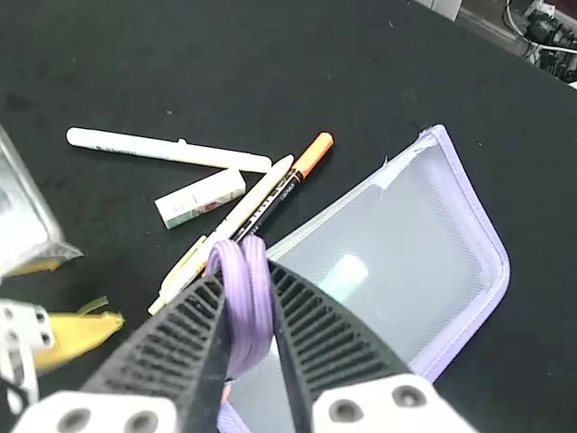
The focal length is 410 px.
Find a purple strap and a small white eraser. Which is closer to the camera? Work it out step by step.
Purple strap: pixel (245, 266), depth ≈ 12.3 cm
Small white eraser: pixel (183, 205), depth ≈ 27.0 cm
Compare the depths: 12.3 < 27.0
Answer: purple strap
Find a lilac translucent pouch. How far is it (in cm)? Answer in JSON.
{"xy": [407, 250], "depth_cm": 28.7}
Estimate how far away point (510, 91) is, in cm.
34.5
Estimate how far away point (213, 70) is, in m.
0.330
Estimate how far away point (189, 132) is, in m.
0.306
